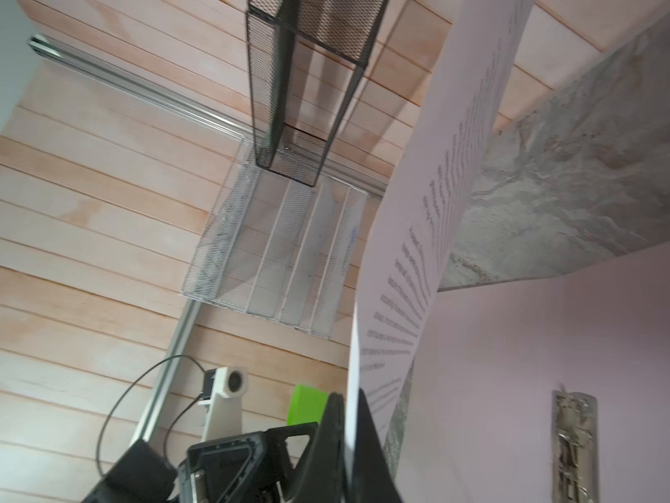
| point (x=105, y=79) distance from lens | 65.8 cm. |
| true distance point (x=537, y=197) to point (x=105, y=79) | 90.4 cm. |
| estimated depth of point (x=91, y=399) | 58.4 cm. |
| front-most of point (x=469, y=319), point (x=81, y=471) | Point (x=469, y=319). |
| point (x=537, y=197) distance from viewpoint | 34.5 cm. |
